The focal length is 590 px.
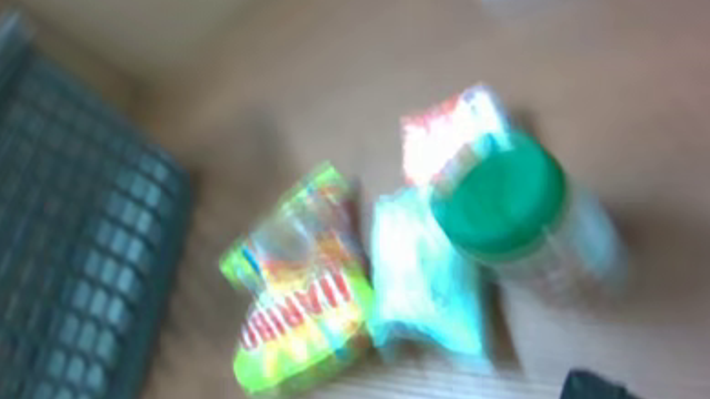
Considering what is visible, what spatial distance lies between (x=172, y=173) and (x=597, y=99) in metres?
0.49

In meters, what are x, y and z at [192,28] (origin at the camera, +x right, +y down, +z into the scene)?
(-0.268, -0.283, 0.942)

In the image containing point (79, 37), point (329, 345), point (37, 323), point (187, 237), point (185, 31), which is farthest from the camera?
point (79, 37)

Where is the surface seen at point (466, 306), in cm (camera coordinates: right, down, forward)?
(6.4, 6.4, 36.6)

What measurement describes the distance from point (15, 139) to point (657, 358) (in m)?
0.56

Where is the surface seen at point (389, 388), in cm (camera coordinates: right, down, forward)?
(2.1, 12.6, 40.5)

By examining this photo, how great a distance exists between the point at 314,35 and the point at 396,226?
35.8 cm

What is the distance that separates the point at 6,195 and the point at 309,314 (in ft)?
1.10

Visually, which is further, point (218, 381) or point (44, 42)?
point (44, 42)

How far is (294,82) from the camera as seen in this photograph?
685 millimetres

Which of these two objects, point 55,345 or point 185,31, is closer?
point 55,345

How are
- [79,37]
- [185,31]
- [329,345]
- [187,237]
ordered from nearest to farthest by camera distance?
[329,345], [187,237], [185,31], [79,37]

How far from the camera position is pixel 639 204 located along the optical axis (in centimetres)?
35.4

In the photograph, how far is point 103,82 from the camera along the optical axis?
104.6 cm

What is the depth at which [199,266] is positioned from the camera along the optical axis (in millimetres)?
634

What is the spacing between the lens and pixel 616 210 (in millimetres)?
361

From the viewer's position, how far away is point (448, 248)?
390mm

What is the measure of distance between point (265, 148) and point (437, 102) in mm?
230

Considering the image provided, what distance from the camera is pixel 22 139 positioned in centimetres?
55.6

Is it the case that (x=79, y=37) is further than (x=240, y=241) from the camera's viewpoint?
Yes

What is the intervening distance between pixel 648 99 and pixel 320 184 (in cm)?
24.7

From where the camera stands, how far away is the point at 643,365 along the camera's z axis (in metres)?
0.32

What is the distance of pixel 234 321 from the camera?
54.9 cm
